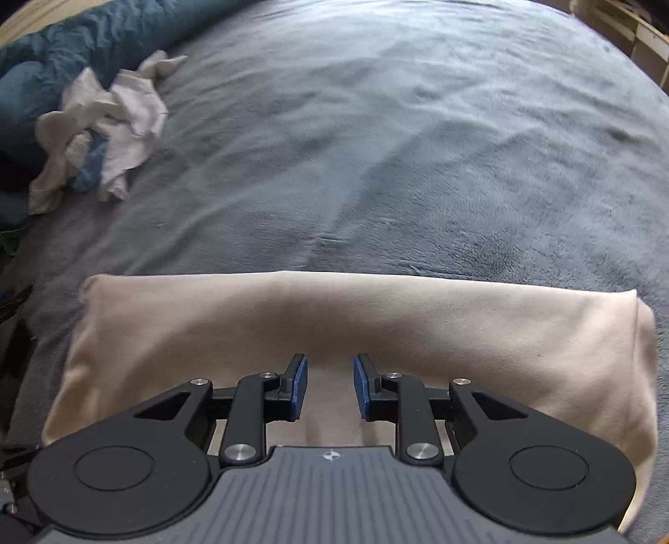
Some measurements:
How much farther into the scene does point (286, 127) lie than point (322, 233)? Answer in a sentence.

The depth offset of point (286, 127) relative to point (322, 233) is 7.7 centimetres.

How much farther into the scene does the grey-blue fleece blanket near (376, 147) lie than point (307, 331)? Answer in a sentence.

The depth offset of the grey-blue fleece blanket near (376, 147) relative to point (307, 331) is 13.8 centimetres.

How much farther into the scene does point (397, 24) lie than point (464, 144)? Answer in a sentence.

The depth offset of point (397, 24) relative to point (464, 144) is 17.3 centimetres.

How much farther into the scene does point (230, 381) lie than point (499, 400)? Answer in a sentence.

The depth offset of point (230, 381) relative to point (499, 400) is 10.4 centimetres.

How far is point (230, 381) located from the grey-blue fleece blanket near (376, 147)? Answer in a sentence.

Measured in 3D, the distance from point (230, 381) to the grey-blue fleece blanket near (376, 147) is 25.0 centimetres.

